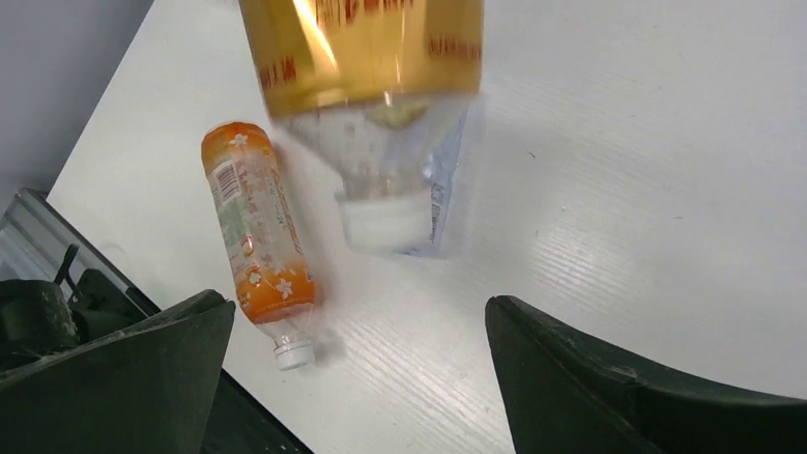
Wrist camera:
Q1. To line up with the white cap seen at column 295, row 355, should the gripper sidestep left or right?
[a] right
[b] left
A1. [b]

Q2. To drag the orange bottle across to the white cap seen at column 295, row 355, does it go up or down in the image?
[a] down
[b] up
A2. [a]

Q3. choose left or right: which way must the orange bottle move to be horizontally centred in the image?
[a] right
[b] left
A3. [a]

